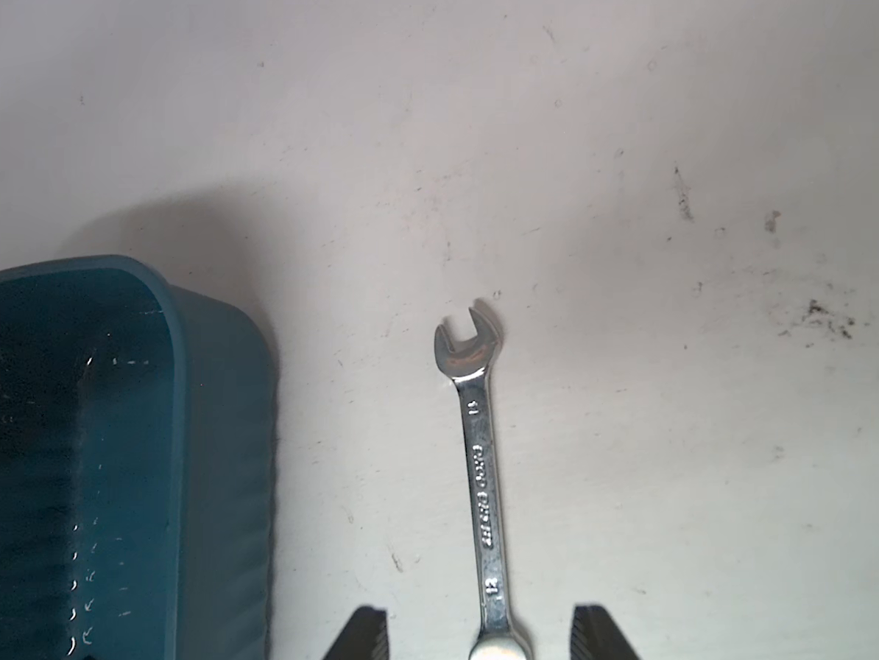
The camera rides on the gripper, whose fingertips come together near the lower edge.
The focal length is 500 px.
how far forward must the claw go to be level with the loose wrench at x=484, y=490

10.2 cm

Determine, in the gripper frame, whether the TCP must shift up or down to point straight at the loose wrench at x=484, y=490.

down

